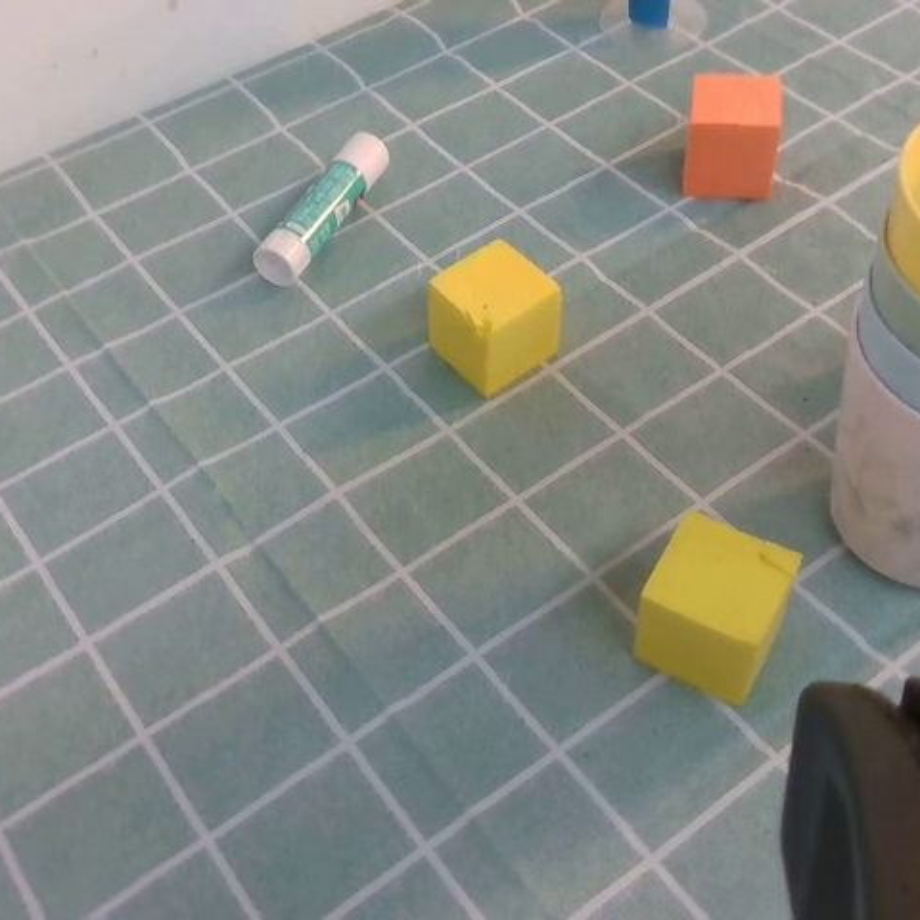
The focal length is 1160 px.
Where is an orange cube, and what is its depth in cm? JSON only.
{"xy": [735, 106], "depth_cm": 47.6}
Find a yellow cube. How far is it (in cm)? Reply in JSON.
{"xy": [713, 602], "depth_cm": 32.9}
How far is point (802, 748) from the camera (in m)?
0.112
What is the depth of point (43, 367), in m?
0.465
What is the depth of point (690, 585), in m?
0.333
